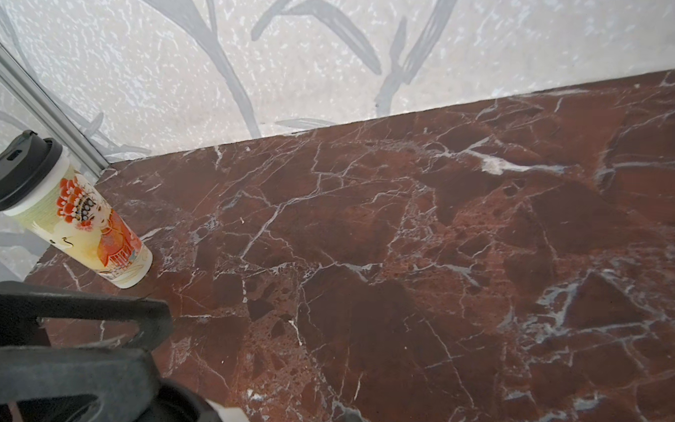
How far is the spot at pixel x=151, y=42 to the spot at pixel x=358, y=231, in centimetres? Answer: Roughly 40.0 centimeters
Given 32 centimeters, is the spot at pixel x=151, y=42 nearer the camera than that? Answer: No
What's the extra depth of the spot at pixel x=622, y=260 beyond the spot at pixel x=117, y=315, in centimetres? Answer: Roughly 14.7 centimeters
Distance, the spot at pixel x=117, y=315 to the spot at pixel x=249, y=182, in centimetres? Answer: Roughly 33.9 centimeters
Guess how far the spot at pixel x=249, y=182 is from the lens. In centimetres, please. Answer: Roughly 46.3 centimeters
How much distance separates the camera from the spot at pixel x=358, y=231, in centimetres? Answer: Roughly 35.9 centimeters
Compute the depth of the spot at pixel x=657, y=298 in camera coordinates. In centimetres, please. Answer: Roughly 26.1 centimeters
